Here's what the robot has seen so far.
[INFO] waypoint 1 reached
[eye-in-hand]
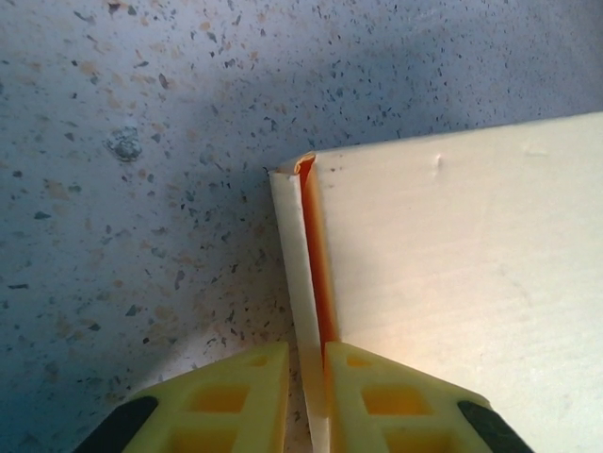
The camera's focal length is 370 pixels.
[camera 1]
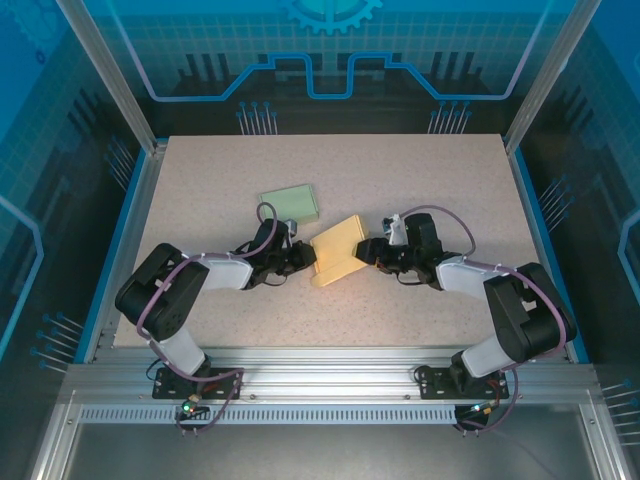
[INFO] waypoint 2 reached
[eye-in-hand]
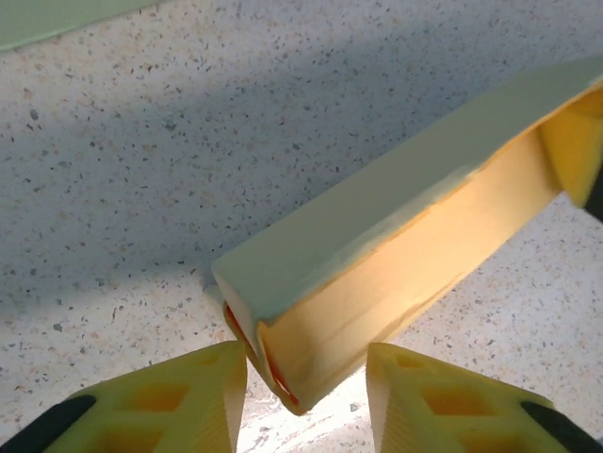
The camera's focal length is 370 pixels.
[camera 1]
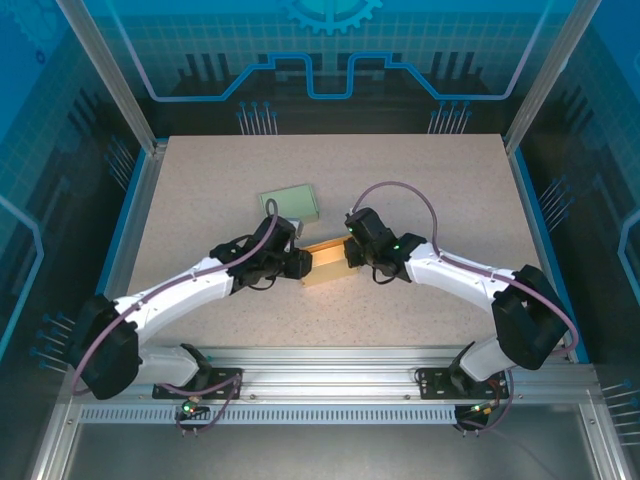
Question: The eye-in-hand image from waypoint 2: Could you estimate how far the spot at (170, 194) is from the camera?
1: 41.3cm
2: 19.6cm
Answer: 2

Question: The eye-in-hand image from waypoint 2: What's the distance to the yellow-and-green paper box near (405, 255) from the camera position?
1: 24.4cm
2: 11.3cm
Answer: 2

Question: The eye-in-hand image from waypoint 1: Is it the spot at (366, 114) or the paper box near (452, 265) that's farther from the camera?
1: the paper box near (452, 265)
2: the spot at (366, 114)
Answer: 2

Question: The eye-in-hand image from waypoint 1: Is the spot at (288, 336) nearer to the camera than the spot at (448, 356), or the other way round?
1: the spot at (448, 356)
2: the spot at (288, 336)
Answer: 1

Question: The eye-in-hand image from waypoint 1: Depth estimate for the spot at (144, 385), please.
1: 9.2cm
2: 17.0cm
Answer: 1

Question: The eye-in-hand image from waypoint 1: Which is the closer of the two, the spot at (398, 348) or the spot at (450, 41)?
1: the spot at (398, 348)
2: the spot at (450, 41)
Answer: 1

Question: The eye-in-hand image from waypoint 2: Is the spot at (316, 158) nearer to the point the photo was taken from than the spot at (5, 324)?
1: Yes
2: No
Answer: 2

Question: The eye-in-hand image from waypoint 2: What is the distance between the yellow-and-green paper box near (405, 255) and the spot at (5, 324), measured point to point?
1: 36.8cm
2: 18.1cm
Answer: 2

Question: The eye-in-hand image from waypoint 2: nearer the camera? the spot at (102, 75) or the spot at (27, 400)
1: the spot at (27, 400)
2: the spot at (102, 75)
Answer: 1

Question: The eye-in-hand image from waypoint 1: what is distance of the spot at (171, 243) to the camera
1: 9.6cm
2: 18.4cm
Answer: 1

